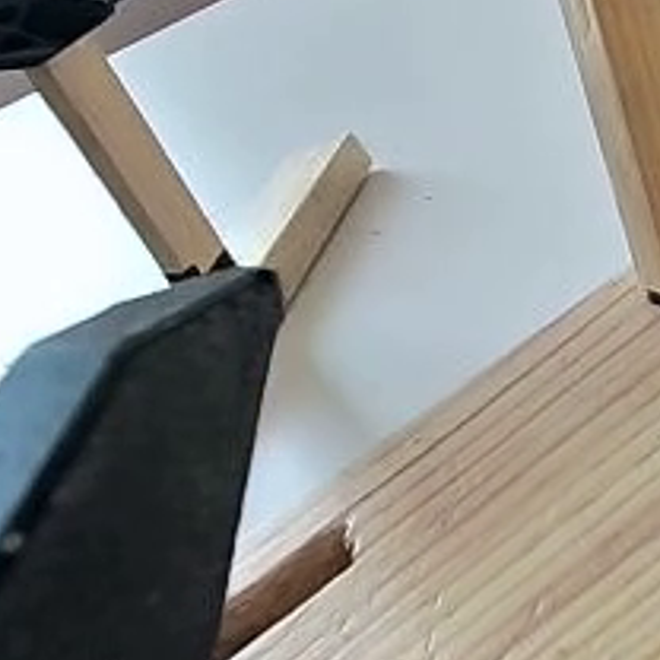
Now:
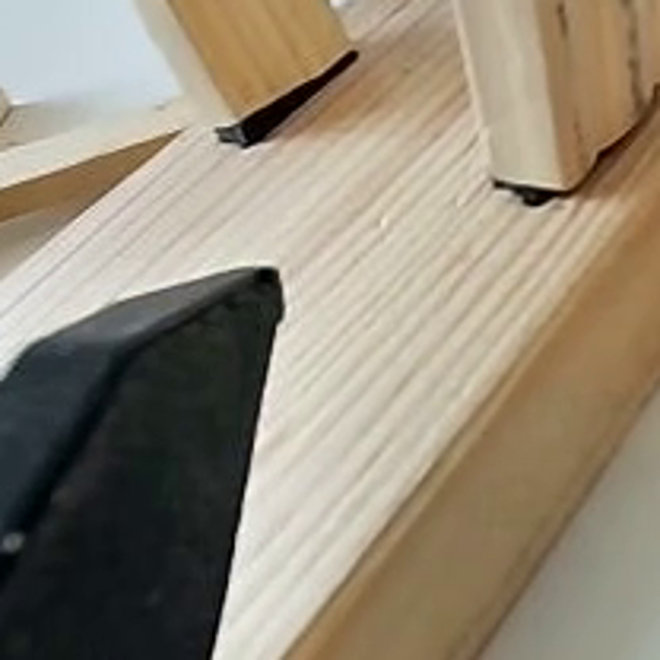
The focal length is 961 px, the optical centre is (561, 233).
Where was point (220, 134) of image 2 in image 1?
[652, 296]
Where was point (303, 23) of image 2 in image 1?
out of view
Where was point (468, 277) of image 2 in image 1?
out of view
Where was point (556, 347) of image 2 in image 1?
out of view
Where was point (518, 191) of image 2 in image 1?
out of view
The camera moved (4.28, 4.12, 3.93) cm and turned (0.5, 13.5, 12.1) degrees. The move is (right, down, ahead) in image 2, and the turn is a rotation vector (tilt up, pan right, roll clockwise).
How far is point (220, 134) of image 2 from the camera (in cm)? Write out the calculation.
Same point in image 1: (652, 296)
Lens distortion: small
Corrected for the turn = (652, 296) rotated by (-0.5, -13.5, -12.1) degrees = (438, 308)
Shift in x = 438 - 220 = 218 px
Pixels from centre = 438 - 561 = -123 px
Depth = (focal length * move right - pixels from centre * move ahead) / shift = (961 * 4.28 - (-123) * 3.93) / 218 = (4113.08 - (-483.39)) / 218 = 4596.47 / 218 = 21.1 cm
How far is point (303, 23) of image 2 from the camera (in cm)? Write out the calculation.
Same point in image 1: out of view, so can't triangulate
Estimated depth: about 20.9 cm
